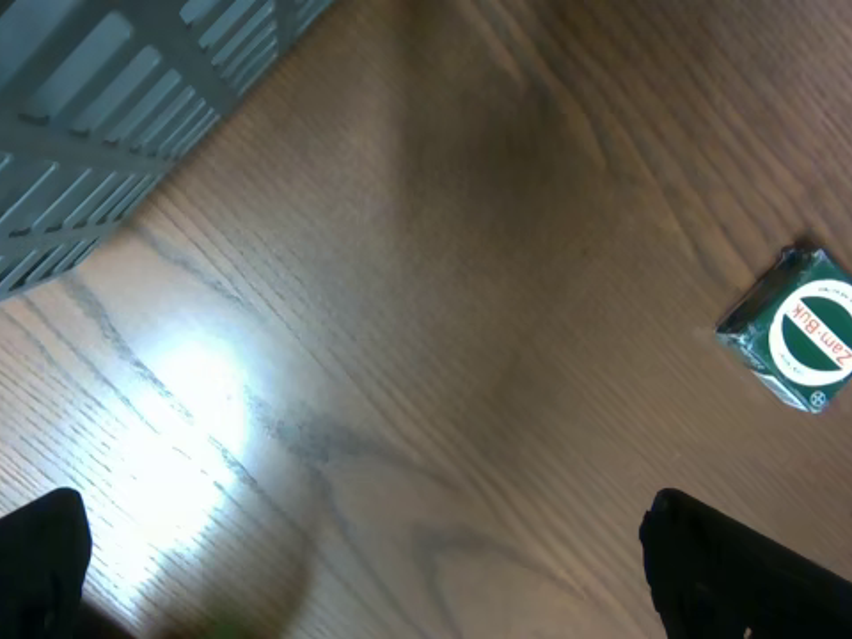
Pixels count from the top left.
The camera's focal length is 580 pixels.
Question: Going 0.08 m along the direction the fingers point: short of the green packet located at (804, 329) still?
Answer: Yes

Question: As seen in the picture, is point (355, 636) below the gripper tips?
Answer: Yes.

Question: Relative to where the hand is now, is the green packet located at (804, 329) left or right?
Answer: Going by the photo, right.

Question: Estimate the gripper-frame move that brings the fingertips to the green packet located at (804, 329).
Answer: It's 0.235 m right, 0.064 m down and 0.199 m forward in the gripper's frame.

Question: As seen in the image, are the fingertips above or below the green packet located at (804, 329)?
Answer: The fingertips appear below the green packet located at (804, 329) in the image.

